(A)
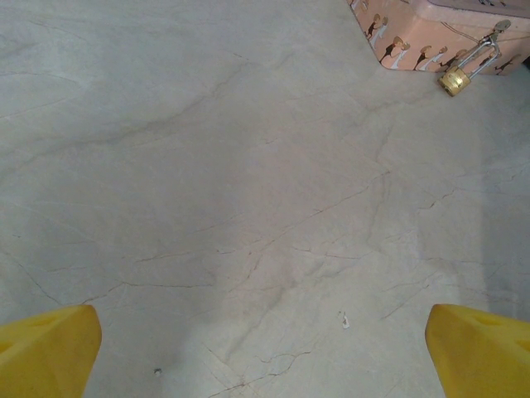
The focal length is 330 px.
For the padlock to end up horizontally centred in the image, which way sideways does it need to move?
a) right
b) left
b

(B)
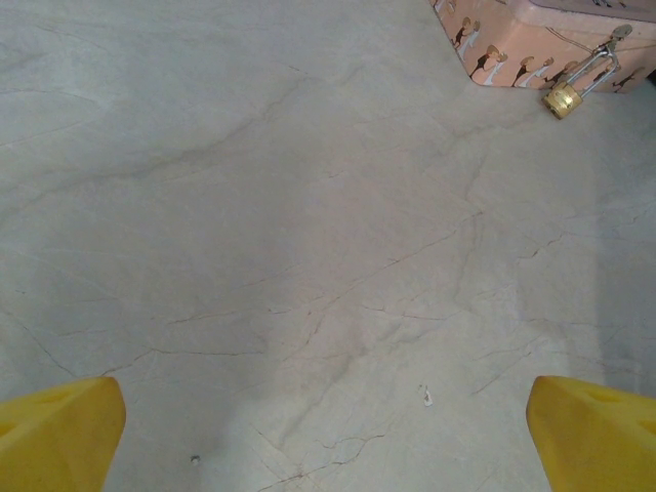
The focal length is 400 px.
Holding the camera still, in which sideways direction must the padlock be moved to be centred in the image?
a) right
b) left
b

